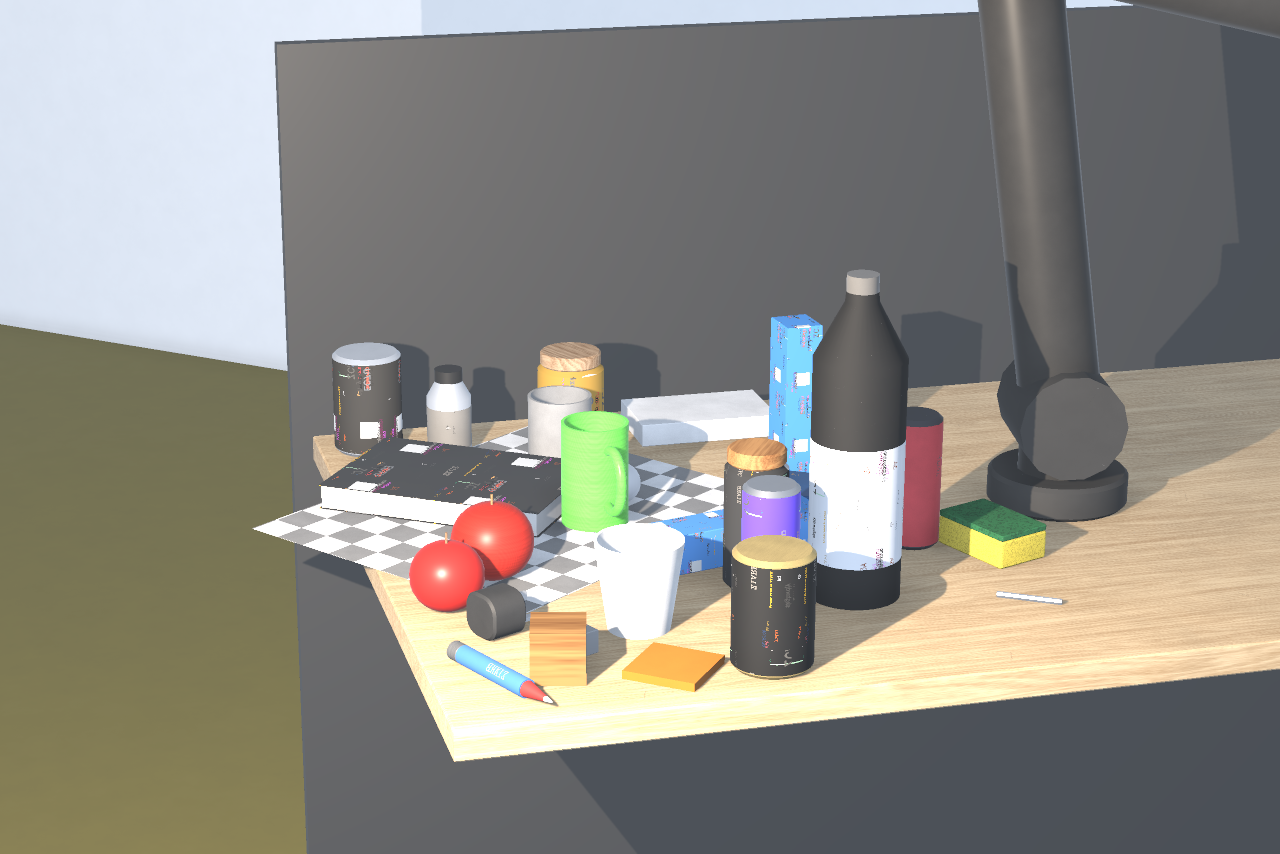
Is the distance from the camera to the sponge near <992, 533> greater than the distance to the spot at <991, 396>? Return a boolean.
False
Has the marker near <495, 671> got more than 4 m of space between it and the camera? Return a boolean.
False
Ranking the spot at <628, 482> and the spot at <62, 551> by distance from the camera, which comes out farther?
The spot at <62, 551>
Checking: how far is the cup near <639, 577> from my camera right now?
Approximately 2.3 m
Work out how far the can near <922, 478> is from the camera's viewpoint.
Approximately 2.6 m
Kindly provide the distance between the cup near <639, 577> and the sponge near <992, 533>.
Approximately 0.4 m
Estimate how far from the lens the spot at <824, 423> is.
Approximately 2.4 m
